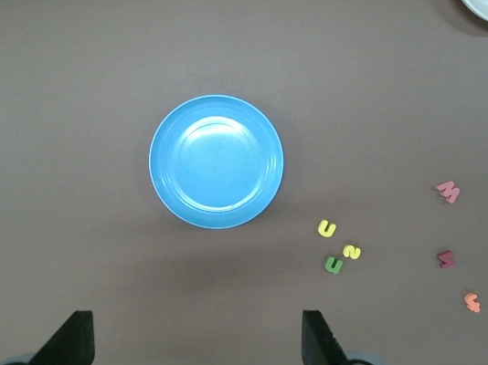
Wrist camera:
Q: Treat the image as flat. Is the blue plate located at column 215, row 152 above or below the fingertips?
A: Above.
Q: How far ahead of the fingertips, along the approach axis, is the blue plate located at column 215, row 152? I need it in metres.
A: About 0.383 metres.
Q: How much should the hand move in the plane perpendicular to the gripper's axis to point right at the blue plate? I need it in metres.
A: Right: 0.000 metres, up: 0.077 metres.
